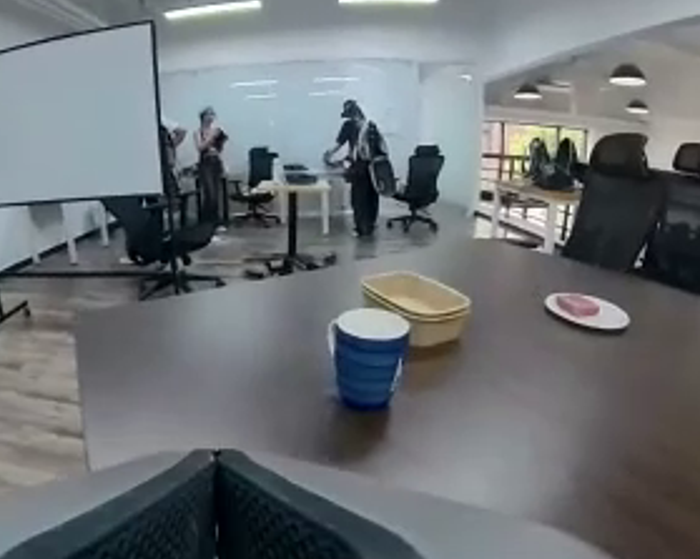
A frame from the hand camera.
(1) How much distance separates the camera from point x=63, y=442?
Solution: about 115.7 centimeters
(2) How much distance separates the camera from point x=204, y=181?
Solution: about 465.6 centimeters
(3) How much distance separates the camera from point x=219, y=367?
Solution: about 49.0 centimeters
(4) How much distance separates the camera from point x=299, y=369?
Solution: about 50.9 centimeters
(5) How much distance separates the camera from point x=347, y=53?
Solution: about 553.0 centimeters
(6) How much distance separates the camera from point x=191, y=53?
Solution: about 496.2 centimeters
